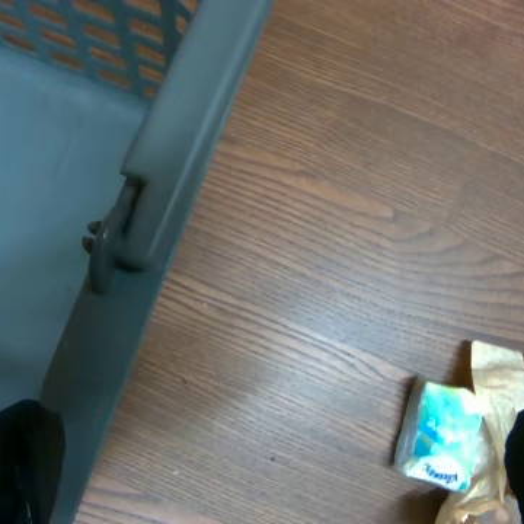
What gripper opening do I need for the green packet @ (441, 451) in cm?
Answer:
Around 6.5 centimeters.
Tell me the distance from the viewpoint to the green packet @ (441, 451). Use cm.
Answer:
Around 34.8 centimeters.
